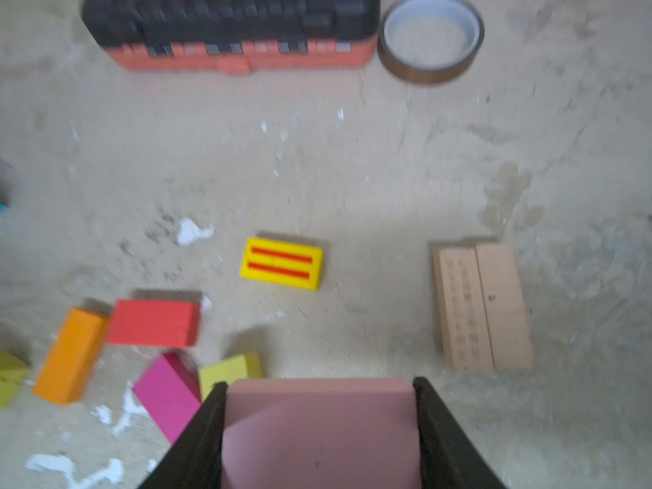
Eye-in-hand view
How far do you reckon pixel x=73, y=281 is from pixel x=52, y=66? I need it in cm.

24.7 centimetres

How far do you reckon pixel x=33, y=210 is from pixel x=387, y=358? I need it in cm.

33.2 centimetres

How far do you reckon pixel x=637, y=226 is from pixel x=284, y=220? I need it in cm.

25.9 centimetres

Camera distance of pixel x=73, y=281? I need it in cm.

22.0 centimetres

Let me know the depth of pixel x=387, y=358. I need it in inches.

7.5 inches

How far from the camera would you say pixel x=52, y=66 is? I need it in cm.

29.3 centimetres

